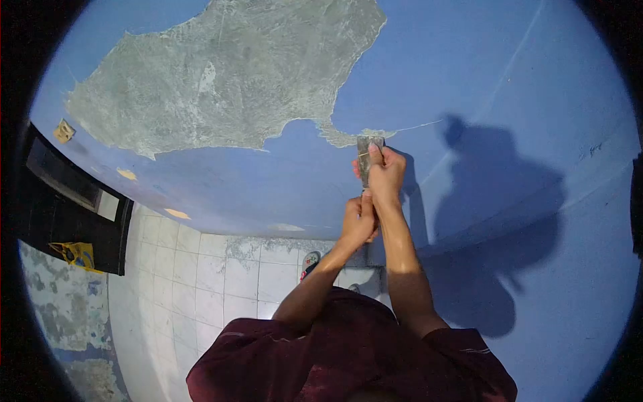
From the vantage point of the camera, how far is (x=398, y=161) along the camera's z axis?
35.6 centimetres

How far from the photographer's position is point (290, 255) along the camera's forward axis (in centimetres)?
151.1

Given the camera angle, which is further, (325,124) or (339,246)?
(339,246)

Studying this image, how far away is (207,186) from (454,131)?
0.724 meters

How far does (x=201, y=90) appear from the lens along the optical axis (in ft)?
0.803

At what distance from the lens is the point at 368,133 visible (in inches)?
14.31

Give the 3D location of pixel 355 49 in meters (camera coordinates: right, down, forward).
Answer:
(0.029, -0.193, 0.200)

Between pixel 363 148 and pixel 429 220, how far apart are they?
26.4 cm

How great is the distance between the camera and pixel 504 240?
11.24 inches

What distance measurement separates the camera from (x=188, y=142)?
37.4 cm

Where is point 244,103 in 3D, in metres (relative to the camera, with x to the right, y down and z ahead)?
(-0.145, -0.168, 0.289)

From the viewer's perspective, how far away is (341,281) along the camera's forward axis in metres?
1.414

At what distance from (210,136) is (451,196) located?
0.533 metres

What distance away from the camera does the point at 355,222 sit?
37.9 cm

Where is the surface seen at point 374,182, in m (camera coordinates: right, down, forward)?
(0.073, -0.040, 0.352)

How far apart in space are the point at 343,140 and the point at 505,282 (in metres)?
0.437

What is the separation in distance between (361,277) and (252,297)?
2.754ft

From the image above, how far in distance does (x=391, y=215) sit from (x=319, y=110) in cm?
21.7

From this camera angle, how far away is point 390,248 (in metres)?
0.369
